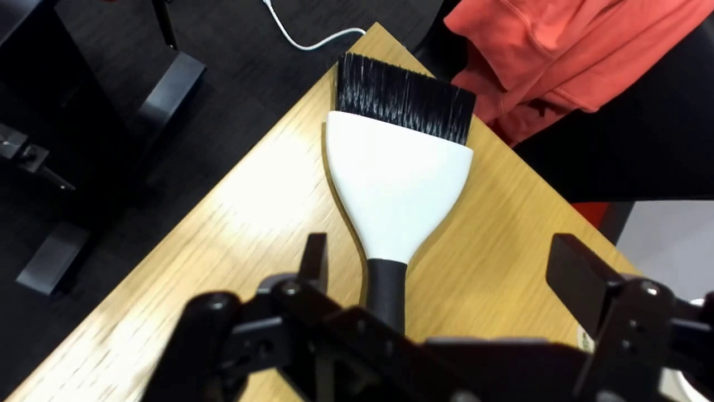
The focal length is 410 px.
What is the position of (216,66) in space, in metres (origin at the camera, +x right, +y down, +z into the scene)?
(-0.409, -0.387, 1.161)

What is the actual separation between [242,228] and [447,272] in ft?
0.629

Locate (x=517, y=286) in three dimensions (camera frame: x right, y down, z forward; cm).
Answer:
(15.8, 8.5, 41.3)

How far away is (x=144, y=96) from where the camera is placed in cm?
107.7

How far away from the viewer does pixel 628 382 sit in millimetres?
72

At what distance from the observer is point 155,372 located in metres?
0.085

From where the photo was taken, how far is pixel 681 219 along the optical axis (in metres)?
1.095

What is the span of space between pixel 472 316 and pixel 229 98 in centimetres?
98.8

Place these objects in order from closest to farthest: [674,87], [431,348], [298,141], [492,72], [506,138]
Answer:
[431,348] < [298,141] < [674,87] < [492,72] < [506,138]

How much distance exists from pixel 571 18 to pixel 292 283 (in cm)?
55.0

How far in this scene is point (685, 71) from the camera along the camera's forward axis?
50.8 centimetres

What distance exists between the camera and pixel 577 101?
565 millimetres

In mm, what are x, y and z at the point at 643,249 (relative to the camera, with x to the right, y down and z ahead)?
(780, 130, 1127)

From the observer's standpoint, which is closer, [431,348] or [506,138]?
[431,348]

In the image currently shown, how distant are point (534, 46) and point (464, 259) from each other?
325 millimetres

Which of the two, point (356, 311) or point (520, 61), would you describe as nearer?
point (356, 311)

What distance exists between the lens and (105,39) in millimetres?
1068

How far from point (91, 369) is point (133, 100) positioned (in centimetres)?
96.0

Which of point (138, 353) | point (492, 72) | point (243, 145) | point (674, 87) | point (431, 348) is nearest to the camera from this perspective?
point (431, 348)

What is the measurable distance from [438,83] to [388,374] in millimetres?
369

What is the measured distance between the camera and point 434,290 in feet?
1.250

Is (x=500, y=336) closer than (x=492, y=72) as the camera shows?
Yes

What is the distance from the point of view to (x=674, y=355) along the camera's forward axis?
4.43 inches
